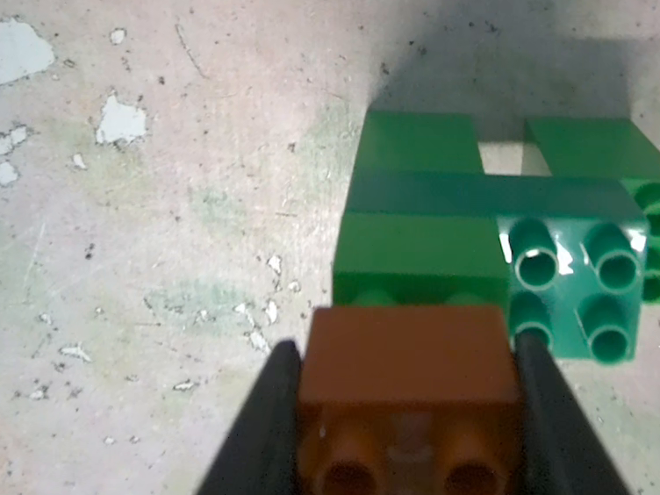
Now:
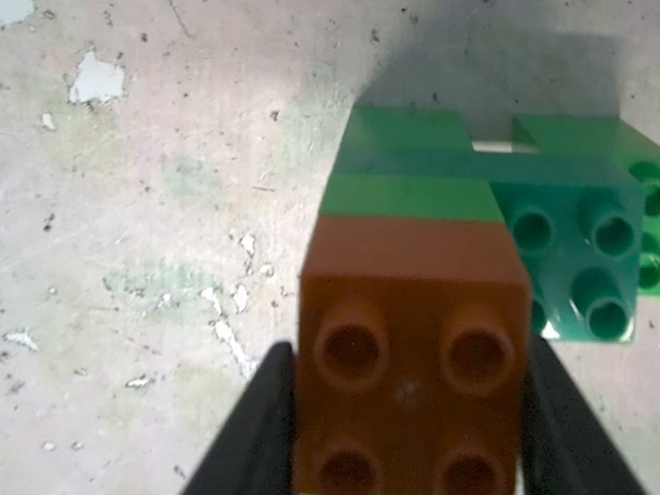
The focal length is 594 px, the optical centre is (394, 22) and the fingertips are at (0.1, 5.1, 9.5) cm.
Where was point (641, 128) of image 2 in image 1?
[652, 141]
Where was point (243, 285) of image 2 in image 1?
[273, 300]
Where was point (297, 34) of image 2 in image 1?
[308, 71]
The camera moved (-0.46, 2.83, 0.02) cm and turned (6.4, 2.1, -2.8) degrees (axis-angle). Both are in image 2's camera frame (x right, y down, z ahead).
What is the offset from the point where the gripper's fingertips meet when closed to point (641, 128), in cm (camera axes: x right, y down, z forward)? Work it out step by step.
In image 1: (652, 141)
Lens distortion: small
Without the rotation = (652, 141) rotated by (-6.4, -2.1, 2.8) degrees = (626, 222)
Parallax in y = 222 - 128 = 94 px
Pixels from centre = 222 - 22 = 200 px
Depth = (focal length * move down - pixels from centre * move ahead) / parallax = (594 * 2.83 - 200 * 0.02) / 94 = (1681.02 - 4) / 94 = 1677.02 / 94 = 17.8 cm
Right of the camera ≈ 7.4 cm
Down from the camera ≈ 3.0 cm
From the fingertips = (right, down, depth) - fingertips = (7.4, 3.0, 17.8) - (0.1, 5.1, 9.5) = (7.3, -2.1, 8.3) cm
Would the fingertips close on that exact spot? no
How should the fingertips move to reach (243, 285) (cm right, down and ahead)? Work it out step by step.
In image 1: (273, 300)
Lens distortion: small
Without the rotation = (273, 300) rotated by (-6.4, -2.1, 2.8) degrees = (226, 381)
Parallax in y = 381 - 285 = 96 px
Pixels from centre = 381 - 22 = 359 px
Depth = (focal length * move down - pixels from centre * move ahead) / parallax = (594 * 2.83 - 359 * 0.02) / 96 = (1681.02 - 7.18) / 96 = 1673.84 / 96 = 17.4 cm
Right of the camera ≈ -4.4 cm
Down from the camera ≈ 7.2 cm
From the fingertips = (right, down, depth) - fingertips = (-4.4, 7.2, 17.4) - (0.1, 5.1, 9.5) = (-4.5, 2.1, 7.9) cm
Would the fingertips close on that exact spot? no
